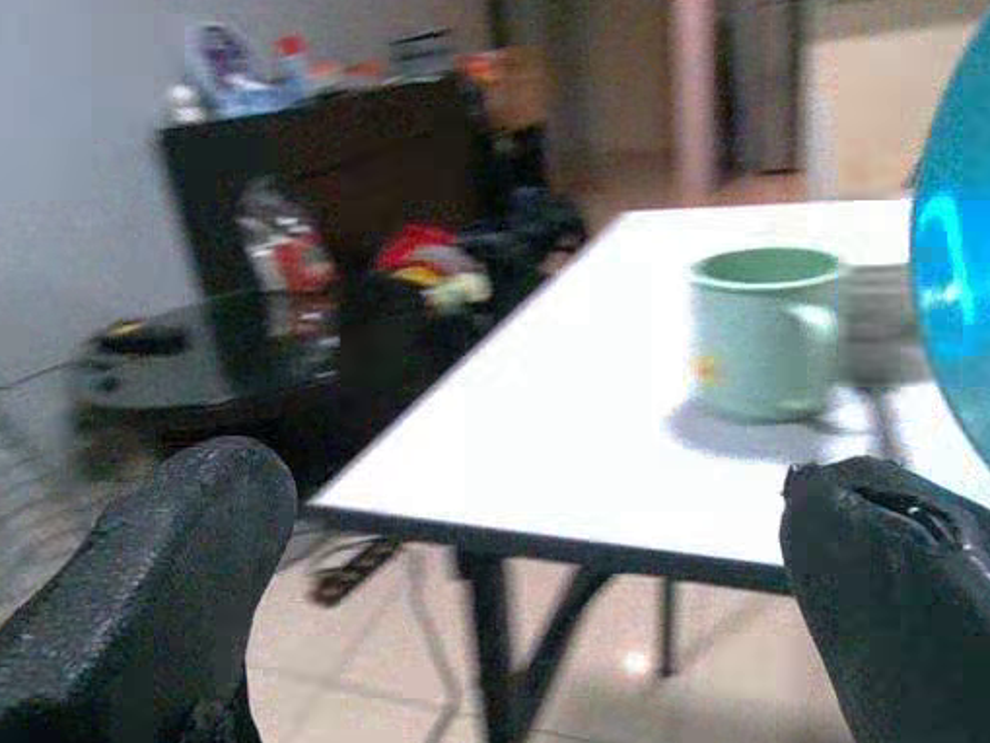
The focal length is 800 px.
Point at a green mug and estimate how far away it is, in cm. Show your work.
Position in the image: (767, 327)
Edge pixels: (693, 334), (837, 334)
Span in the image = 837 - 693 = 144 px
Real span: about 7.4 cm
Depth = focal length * real span / span in the image = 800 * 7.4 / 144 = 41.1 cm
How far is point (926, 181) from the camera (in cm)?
22.8
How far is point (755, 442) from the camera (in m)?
0.416
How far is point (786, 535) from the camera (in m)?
0.100
